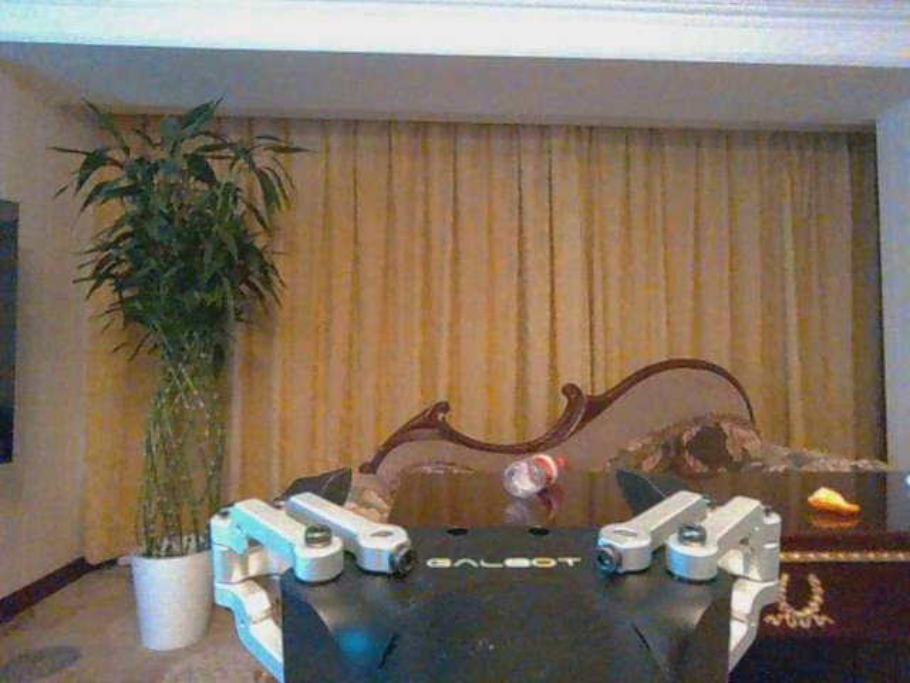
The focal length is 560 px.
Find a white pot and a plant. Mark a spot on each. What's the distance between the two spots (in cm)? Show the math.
White pot: pixel (172, 586), depth ≈ 206.3 cm
Plant: pixel (181, 256), depth ≈ 208.5 cm
Offset in the image plane ≈ 123.0 cm
Depth offset = 208.5 - 206.3 = 2.2 cm
Straight-line distance = sqrt(offset in the image plane^2 + depth offset^2) = sqrt(123.0^2 + 2.2^2) = 123.0 cm
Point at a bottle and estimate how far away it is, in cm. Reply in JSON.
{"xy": [529, 475], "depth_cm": 101.2}
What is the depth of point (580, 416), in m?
2.439
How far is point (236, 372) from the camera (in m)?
2.871
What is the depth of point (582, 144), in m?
2.998
